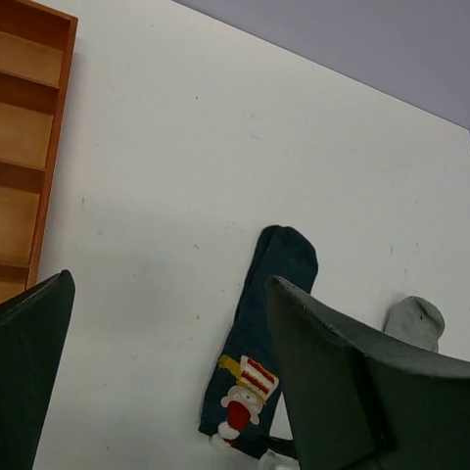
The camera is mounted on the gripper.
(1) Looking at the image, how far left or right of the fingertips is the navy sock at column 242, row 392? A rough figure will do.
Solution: Right: 6 cm.
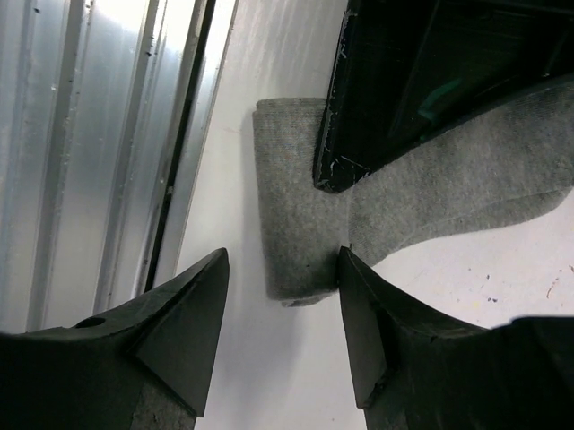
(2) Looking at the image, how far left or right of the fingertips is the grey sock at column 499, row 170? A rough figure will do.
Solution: Right: 11 cm.
